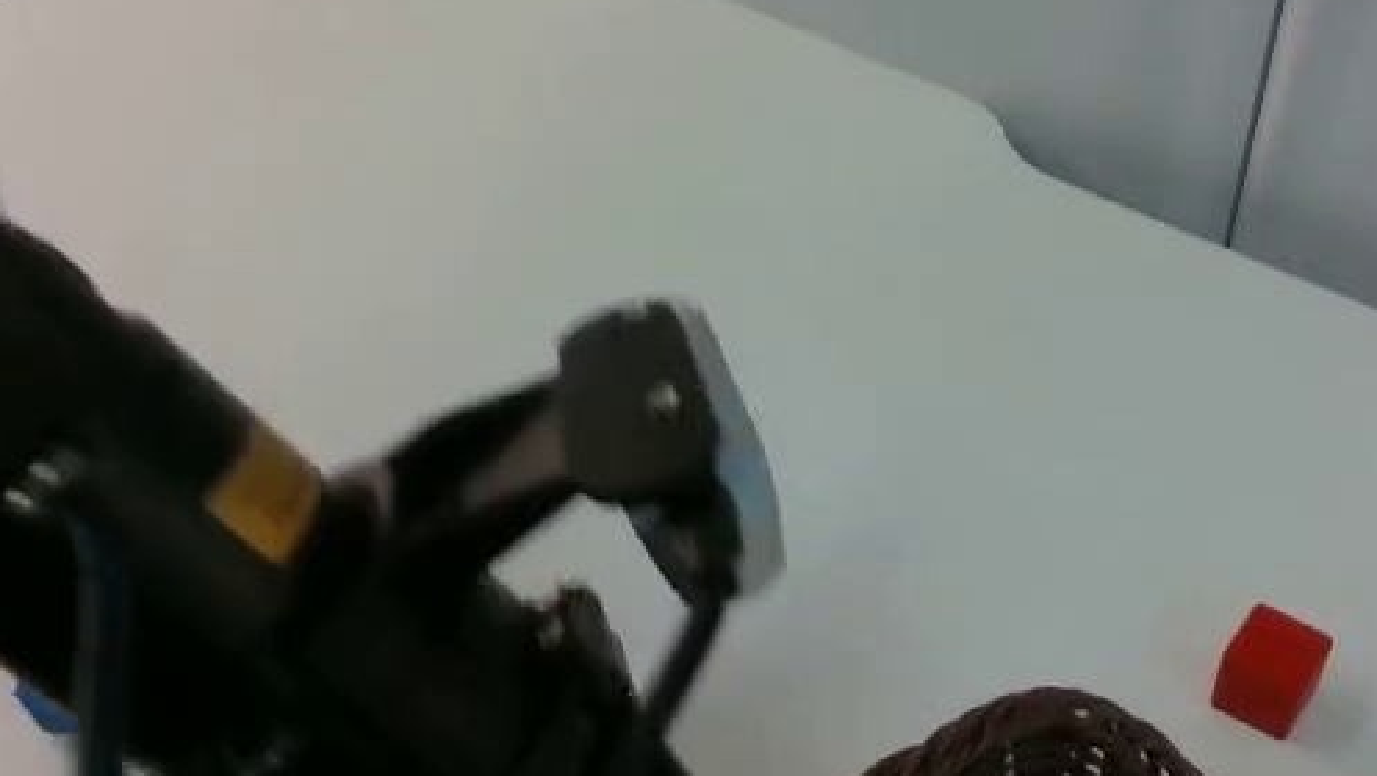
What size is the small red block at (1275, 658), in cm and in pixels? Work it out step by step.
Physical size ≈ 4.1 cm
Opposite edges: (1244, 722), (1296, 618)
Apparent size = sqrt((1296 - 1244)^2 + (722 - 618)^2) = 116 px
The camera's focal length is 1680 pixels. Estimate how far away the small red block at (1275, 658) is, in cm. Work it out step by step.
Distance from the camera = focal length * physical size / apparent size = 1680 * 4.1 / 116 = 59.4 cm
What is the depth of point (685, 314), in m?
0.32
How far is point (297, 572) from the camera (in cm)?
28.2
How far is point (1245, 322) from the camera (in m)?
0.72
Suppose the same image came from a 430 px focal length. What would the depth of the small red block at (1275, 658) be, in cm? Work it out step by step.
Distance from the camera = focal length * physical size / apparent size = 430 * 4.1 / 116 = 15.2 cm
